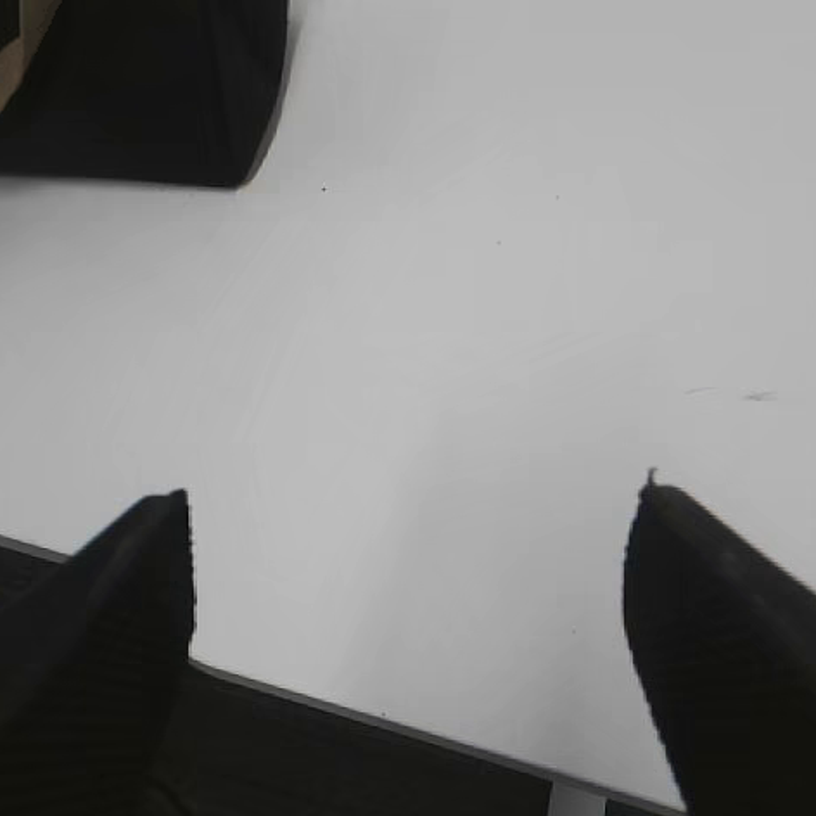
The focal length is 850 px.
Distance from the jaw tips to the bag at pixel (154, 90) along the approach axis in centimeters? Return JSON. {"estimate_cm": 33.8}
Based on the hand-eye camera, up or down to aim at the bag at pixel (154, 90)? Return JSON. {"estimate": "up"}
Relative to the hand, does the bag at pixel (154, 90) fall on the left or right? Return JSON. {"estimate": "left"}
